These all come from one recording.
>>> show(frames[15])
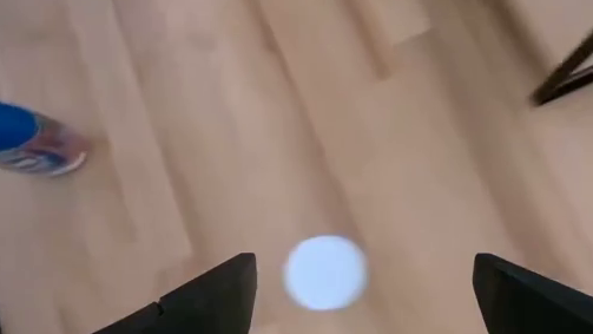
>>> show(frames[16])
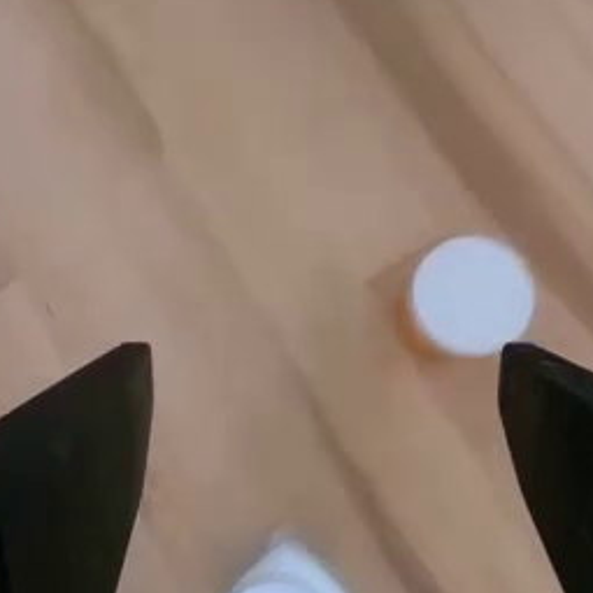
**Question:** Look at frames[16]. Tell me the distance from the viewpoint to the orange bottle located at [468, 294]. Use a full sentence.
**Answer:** The photo places the orange bottle located at [468, 294] at a depth of 284 mm.

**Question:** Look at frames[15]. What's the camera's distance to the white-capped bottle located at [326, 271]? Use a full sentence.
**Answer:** Looking through the camera, the white-capped bottle located at [326, 271] is about 225 mm away.

